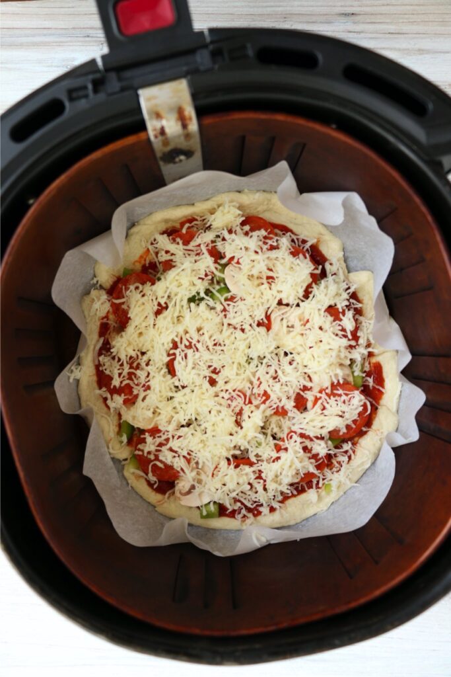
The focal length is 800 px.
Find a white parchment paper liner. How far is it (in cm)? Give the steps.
Pixel: (385, 335)
Edges: (214, 552), (265, 170)
Apparent span = sqrt((265 - 214)**2 + (552 - 170)**2) = 385 px
Actual span ~ 20.4 cm
Distance from the camera = focal length * actual span / apparent span = 800 * 20.4 / 385 = 42.4 cm
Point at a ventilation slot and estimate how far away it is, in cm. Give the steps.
Pixel: (386, 89)
Edges: (345, 67), (428, 112)
Apparent span = sqrt((428 - 345)**2 + (112 - 67)**2) = 94 px
Actual span ~ 4.3 cm
Distance from the camera = focal length * actual span / apparent span = 800 * 4.3 / 94 = 36.6 cm
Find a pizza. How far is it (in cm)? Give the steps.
Pixel: (238, 364)
Edges: (175, 207), (298, 521)
Apparent span = sqrt((298 - 175)**2 + (521 - 207)**2) = 337 px
Actual span ~ 18.0 cm
Distance from the camera = focal length * actual span / apparent span = 800 * 18.0 / 337 = 42.7 cm
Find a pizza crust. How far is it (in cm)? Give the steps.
Pixel: (366, 297)
Edges: (176, 207), (304, 518)
Apparent span = sqrt((304 - 176)**2 + (518 - 207)**2) = 336 px
Actual span ~ 18.2 cm
Distance from the camera = focal length * actual span / apparent span = 800 * 18.2 / 336 = 43.3 cm
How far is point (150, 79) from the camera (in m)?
0.35
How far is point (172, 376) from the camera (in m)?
0.43
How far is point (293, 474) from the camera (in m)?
0.43
